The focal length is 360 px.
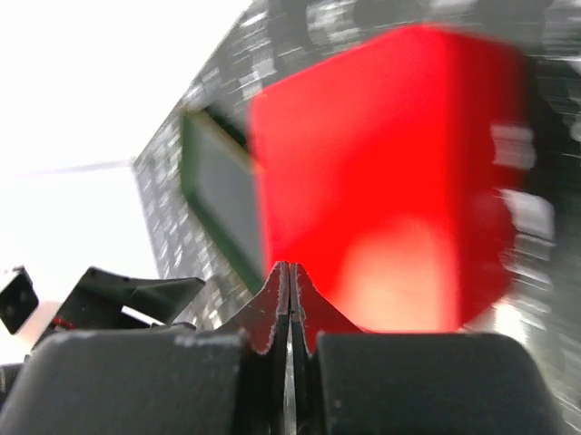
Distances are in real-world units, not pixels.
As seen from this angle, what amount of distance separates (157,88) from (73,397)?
68.6 centimetres

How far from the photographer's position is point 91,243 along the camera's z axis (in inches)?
37.69

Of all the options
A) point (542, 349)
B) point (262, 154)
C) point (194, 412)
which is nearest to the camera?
point (194, 412)

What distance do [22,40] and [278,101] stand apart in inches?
14.55

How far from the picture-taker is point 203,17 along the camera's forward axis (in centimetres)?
44.6

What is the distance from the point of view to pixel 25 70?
1.601 ft

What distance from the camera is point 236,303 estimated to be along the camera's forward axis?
23.19 inches

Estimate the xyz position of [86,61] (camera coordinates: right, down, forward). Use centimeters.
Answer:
(-29.5, -22.8, 49.9)

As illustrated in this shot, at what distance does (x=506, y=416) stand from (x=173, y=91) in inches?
27.41

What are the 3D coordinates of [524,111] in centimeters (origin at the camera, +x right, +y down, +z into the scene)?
(13.4, -6.4, 20.5)

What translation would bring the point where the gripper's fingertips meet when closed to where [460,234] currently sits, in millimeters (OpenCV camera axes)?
(87, -13, 31)

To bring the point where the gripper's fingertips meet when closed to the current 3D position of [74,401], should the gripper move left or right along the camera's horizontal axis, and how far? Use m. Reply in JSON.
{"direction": "left", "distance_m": 0.017}

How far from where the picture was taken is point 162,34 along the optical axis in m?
0.48

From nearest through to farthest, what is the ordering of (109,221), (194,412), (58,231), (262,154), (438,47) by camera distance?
(194,412), (438,47), (262,154), (58,231), (109,221)

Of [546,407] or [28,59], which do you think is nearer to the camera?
[546,407]

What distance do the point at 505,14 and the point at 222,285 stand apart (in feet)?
1.77

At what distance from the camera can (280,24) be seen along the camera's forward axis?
36.6 cm

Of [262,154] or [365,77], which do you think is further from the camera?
[262,154]

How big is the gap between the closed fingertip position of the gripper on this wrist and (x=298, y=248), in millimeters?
146

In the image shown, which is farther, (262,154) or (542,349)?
(262,154)

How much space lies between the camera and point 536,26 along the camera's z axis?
0.633ft

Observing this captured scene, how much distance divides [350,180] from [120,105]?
0.60m

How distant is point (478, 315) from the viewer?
0.20 meters

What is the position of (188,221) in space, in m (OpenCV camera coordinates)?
(-0.210, 0.000, 0.704)

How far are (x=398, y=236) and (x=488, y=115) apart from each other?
0.265 feet

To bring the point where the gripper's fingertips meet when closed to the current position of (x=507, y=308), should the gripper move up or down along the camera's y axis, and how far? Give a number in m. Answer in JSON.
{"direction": "down", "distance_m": 0.039}

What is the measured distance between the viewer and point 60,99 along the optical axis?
23.31 inches
